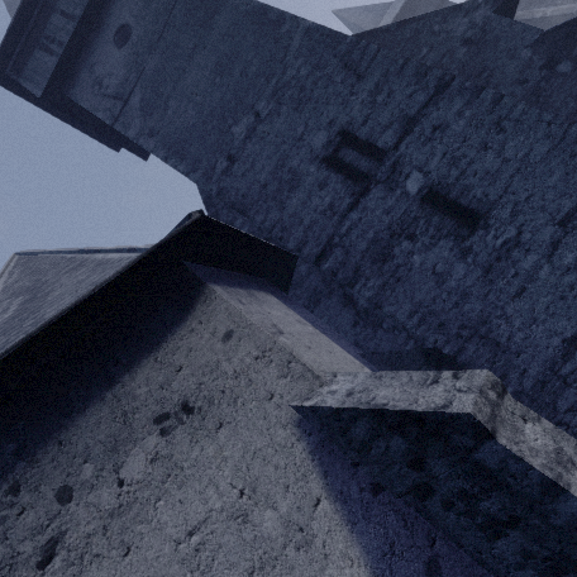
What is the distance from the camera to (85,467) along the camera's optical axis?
344 centimetres

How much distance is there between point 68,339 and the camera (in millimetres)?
4012

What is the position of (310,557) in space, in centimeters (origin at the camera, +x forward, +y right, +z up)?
(334, 16, -219)

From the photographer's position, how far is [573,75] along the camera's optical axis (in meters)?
7.92

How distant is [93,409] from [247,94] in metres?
5.92

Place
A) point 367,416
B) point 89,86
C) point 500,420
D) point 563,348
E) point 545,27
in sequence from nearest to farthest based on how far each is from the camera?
point 500,420
point 367,416
point 563,348
point 89,86
point 545,27

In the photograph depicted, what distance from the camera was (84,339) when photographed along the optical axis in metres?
4.12

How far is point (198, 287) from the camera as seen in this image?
4669 mm

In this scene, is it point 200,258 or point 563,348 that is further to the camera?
point 563,348

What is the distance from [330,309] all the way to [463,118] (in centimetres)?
443

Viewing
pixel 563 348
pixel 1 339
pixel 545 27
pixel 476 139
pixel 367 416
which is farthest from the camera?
pixel 545 27

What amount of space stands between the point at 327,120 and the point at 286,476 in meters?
5.42

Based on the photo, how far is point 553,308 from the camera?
5645 millimetres

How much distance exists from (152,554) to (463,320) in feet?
15.7

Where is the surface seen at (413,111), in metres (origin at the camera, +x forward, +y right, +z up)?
(6.33, 1.81, 2.64)

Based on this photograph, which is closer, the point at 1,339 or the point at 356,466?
the point at 356,466

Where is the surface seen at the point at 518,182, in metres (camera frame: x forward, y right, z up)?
(5.86, 3.03, 1.42)

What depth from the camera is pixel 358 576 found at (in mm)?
3316

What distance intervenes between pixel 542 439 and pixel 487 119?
4492 millimetres

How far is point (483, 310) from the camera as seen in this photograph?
5.88 m

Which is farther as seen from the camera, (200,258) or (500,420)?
(200,258)

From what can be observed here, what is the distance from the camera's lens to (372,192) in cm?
643

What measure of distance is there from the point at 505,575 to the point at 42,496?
384 cm
